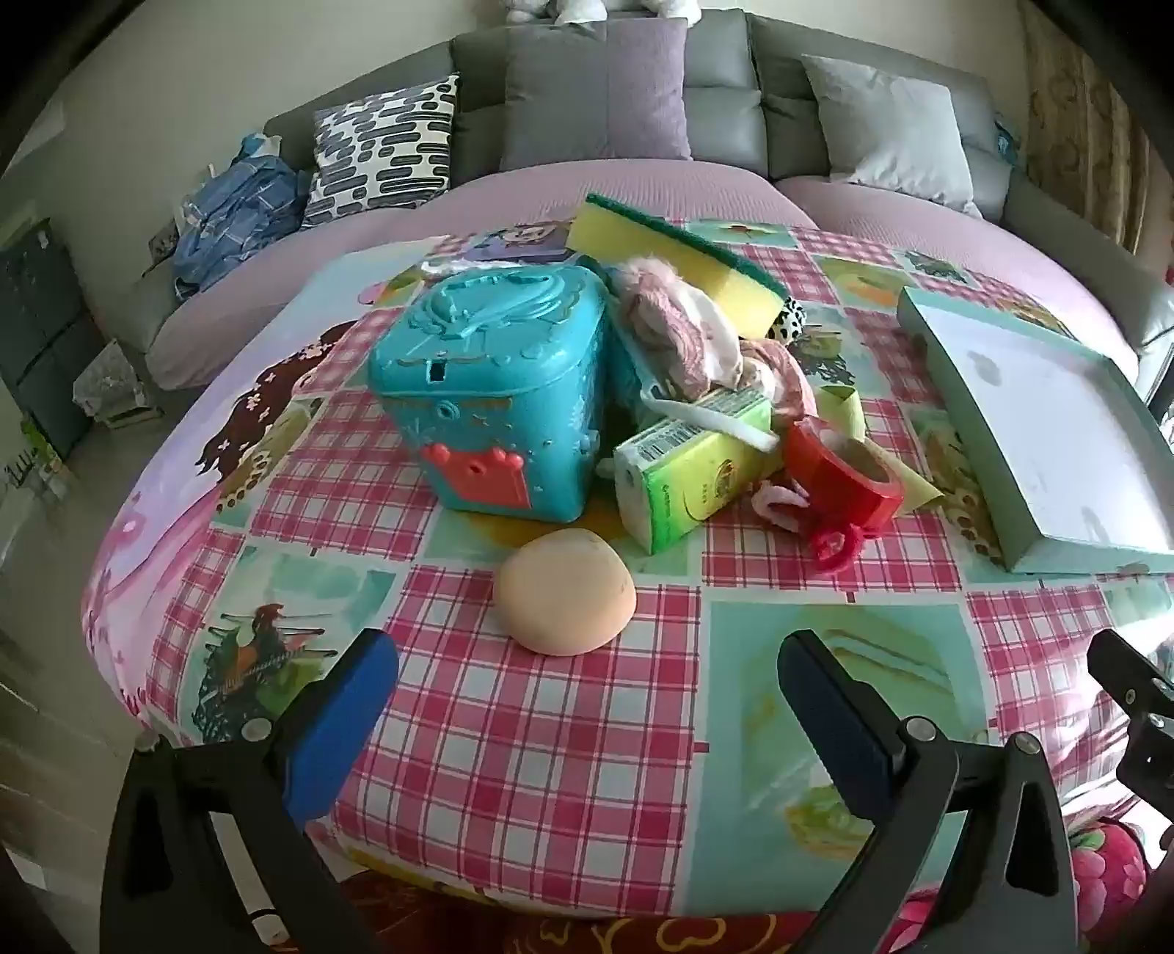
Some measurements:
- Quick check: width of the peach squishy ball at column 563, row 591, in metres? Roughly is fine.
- Somewhere near 0.05 metres.
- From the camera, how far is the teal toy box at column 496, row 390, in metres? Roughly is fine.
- It's roughly 0.13 metres from the lens.
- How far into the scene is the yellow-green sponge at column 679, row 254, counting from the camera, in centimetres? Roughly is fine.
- That's 16 centimetres.
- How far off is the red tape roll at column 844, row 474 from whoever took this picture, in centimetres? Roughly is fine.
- Depth: 14 centimetres.
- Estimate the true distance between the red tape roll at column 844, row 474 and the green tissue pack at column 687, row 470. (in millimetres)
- I'd say 58 millimetres.
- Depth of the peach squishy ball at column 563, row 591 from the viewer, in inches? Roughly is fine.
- It's roughly 6 inches from the lens.
